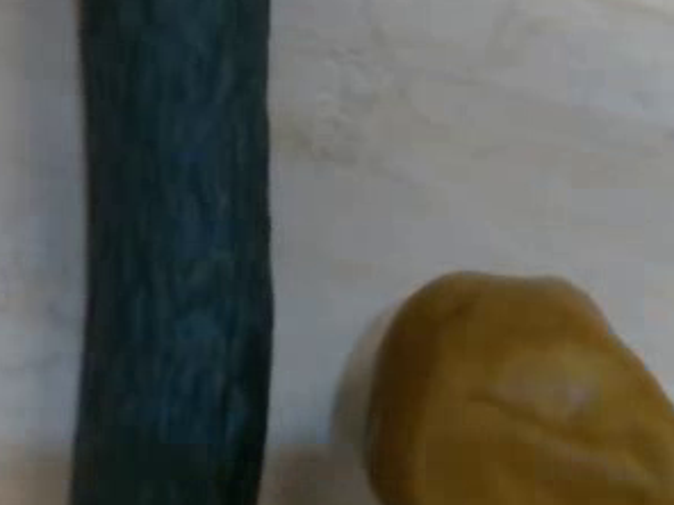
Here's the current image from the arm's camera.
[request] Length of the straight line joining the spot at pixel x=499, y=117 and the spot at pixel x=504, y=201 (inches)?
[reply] About 0.7 inches.
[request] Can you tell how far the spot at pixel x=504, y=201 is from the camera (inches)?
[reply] About 11.2 inches.
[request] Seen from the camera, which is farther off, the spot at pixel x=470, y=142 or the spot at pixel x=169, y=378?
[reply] The spot at pixel x=470, y=142.
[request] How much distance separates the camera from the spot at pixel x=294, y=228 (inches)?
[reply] About 11.1 inches.
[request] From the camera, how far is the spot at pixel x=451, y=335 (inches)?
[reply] About 9.3 inches.
